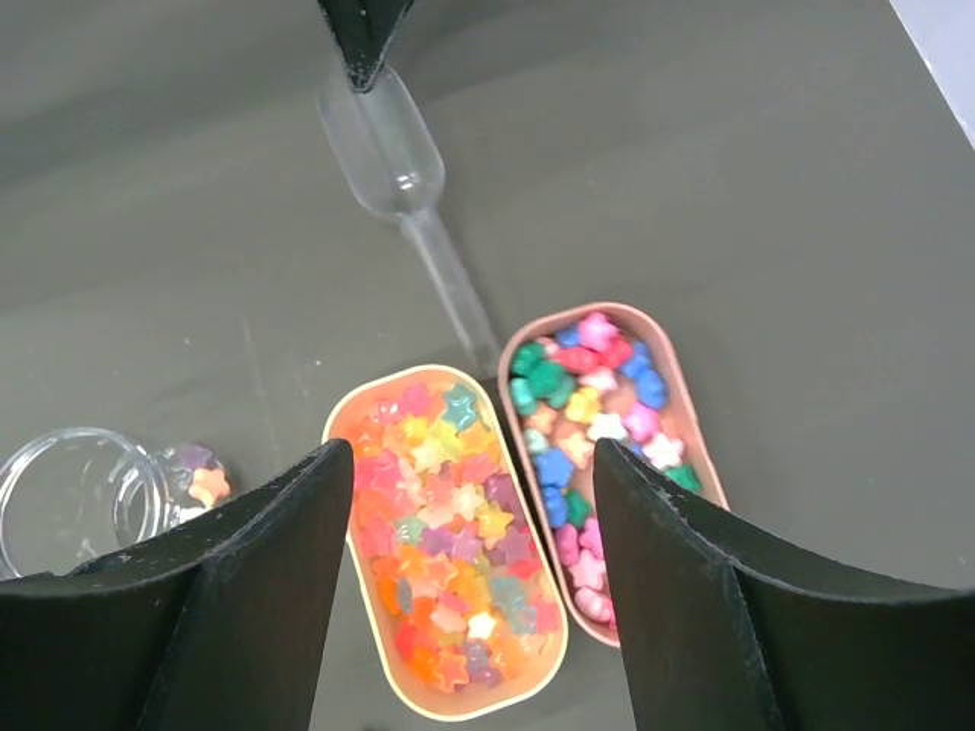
Estimate the distance between the fingertips and the pink tray at (678, 418). [metres]
0.237 m
What side-to-side motion aligns the claw with the jar (metres)?
0.258 m left
What forward advance puts the fingertips level with the jar (metres)?
0.106 m
